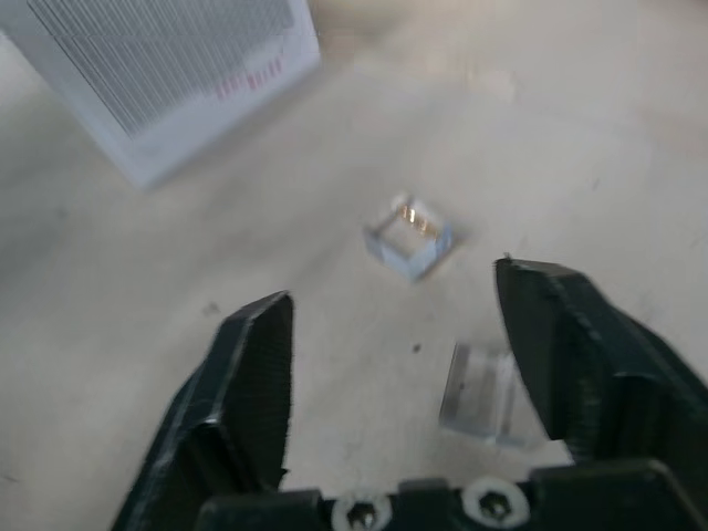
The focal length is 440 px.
Query: How much distance lies between point <289, 310> and point <532, 375>, point to point, in cm?
Result: about 5.3 cm
Query: How much distance lies between point <395, 315> and point <554, 343>, point to point, in cm?
Result: about 11.4 cm
Query: How much distance lies between point <284, 52> and point <253, 337>, point to point, in cm?
Result: about 25.5 cm
Query: Which would the camera see as farther away: point <284, 52> or point <395, 315>?
Result: point <284, 52>
Query: What distance is point <532, 375> from the camera at, in cm?
Result: about 8.3 cm
Query: Tell me which of point <253, 337> and point <289, 310> sits nearer to the lens.
Result: point <253, 337>
Query: How far does point <554, 343> lie from the point of view of this shot, in cm?
Result: about 7.4 cm
